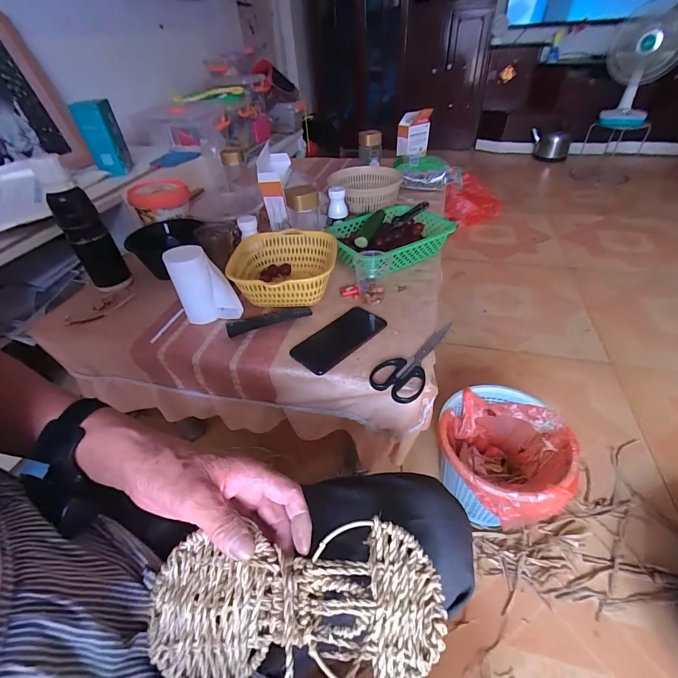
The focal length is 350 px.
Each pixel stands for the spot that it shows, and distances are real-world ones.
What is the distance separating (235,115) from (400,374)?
140.4cm

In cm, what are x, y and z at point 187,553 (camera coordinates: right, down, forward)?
(-12.5, 17.8, 28.7)

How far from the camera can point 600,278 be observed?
1.343 meters

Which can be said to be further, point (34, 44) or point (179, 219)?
point (34, 44)

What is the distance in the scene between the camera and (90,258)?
28.89 inches

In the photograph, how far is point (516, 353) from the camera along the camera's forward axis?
113.5cm

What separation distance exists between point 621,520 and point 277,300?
85.5cm

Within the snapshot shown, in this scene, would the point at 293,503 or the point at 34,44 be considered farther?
the point at 34,44

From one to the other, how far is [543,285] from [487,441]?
85.2 cm

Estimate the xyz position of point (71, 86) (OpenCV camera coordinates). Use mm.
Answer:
(-924, -870, 1198)

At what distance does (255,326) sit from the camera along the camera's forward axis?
599mm

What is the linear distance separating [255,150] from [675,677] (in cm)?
186.1

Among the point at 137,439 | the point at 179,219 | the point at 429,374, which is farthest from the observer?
the point at 179,219

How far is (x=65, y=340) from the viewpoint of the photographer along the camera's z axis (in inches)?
25.04

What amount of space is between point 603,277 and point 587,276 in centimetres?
5.2

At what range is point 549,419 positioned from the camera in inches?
27.56

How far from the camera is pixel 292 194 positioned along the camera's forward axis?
0.713 meters

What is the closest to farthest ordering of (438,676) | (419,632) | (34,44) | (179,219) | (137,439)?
(419,632)
(137,439)
(438,676)
(179,219)
(34,44)

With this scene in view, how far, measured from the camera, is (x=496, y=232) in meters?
1.683

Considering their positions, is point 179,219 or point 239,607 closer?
point 239,607

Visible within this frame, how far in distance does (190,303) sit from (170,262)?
0.088 meters

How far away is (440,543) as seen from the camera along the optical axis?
0.315m

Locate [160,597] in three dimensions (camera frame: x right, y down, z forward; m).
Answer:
(-0.139, 0.202, 0.270)
